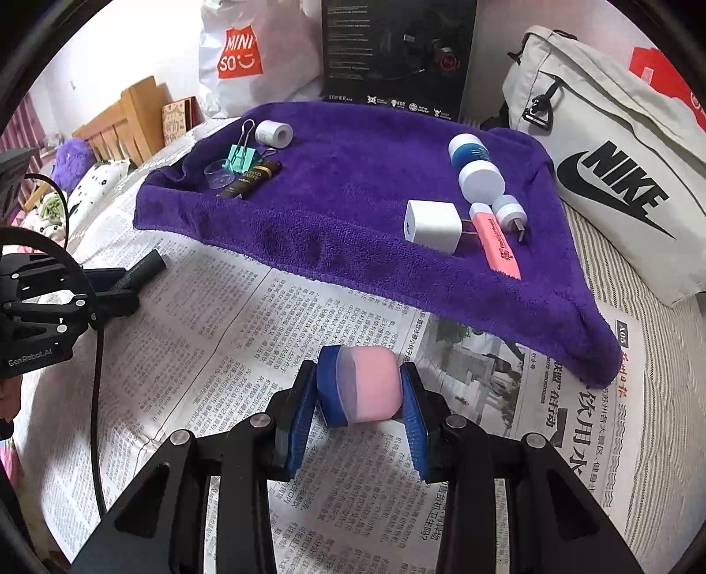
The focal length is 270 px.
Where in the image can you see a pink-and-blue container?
(362, 384)

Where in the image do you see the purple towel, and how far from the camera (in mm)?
(353, 186), 203 mm

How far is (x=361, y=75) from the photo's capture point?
0.289 metres

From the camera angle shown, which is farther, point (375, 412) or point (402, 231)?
point (402, 231)

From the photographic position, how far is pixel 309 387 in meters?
0.100

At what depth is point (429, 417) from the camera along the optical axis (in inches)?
3.09

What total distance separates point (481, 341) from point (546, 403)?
0.173ft

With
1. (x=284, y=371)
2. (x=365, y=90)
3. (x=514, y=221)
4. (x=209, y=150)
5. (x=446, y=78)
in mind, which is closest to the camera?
(x=284, y=371)

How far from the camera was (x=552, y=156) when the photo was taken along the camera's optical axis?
0.193m

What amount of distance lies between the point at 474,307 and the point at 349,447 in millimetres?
88

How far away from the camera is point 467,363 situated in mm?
129

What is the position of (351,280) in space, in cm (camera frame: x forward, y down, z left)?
(14.7, -1.1, 0.4)

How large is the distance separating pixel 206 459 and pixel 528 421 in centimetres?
14.1

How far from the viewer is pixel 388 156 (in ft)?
0.761

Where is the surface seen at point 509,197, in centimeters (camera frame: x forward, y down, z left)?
(16.7, -7.5, -11.1)

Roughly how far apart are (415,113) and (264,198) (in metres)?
0.182

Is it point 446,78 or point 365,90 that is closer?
point 446,78

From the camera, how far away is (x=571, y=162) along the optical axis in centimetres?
17.9

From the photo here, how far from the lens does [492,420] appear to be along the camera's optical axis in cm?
11.1
